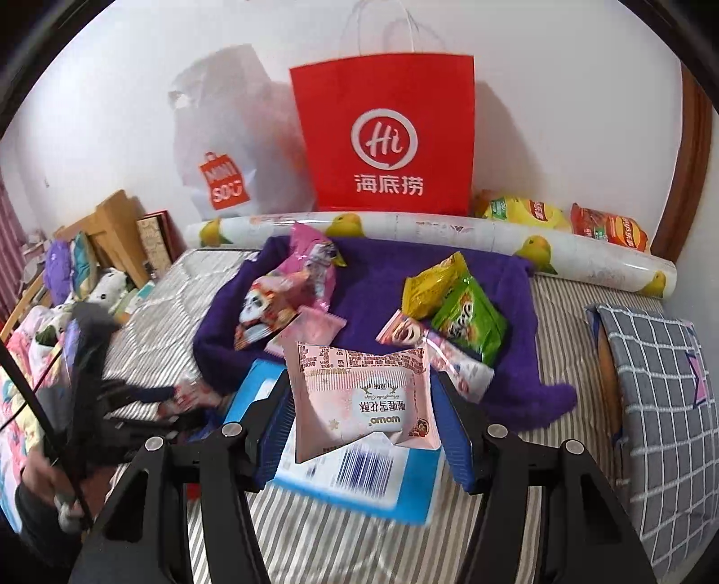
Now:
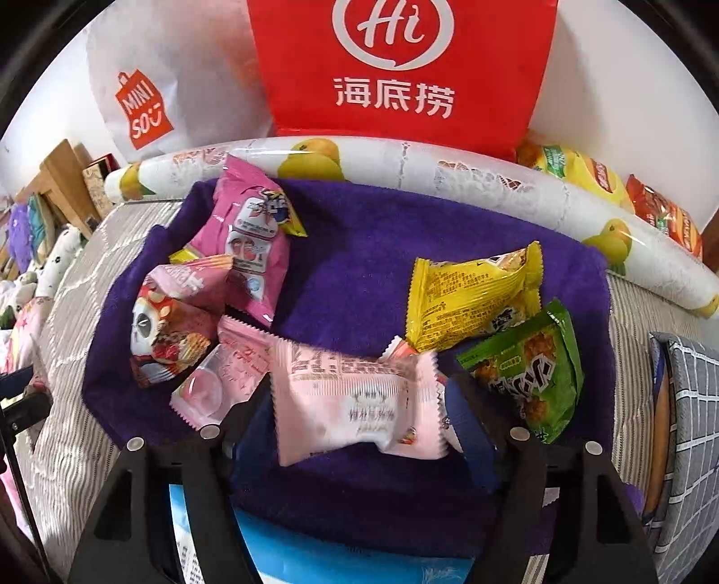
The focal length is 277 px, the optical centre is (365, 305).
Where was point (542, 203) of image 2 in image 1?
[478, 236]
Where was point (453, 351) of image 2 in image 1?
[428, 319]
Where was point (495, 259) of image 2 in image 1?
[440, 264]
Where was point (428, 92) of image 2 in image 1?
[408, 181]
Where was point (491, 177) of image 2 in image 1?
[445, 226]
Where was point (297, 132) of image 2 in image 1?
[334, 208]
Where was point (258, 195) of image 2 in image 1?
[320, 243]
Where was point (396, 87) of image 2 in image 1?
[390, 179]
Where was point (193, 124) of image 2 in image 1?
[263, 198]
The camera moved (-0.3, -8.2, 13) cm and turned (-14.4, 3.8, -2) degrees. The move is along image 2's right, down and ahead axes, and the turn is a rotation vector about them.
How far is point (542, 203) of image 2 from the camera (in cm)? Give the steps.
In image 1: (478, 236)
Lens distortion: too large to triangulate
Estimated depth ≈ 15.8 cm
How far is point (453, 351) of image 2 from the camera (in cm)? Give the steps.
In image 1: (428, 319)
Lens distortion: small
Corrected for the turn = (428, 319) rotated by (14.4, -3.8, 2) degrees = (411, 251)
Parallax in y = 251 - 351 = -100 px
Pixels from centre = 251 - 305 = -54 px
Depth = (focal length * move down - pixels from centre * move ahead) / parallax = (277 * (-8.2) - (-54) * 13) / (-100) = (-2271.4 - (-702)) / (-100) = -1569.4 / (-100) = 15.7 cm
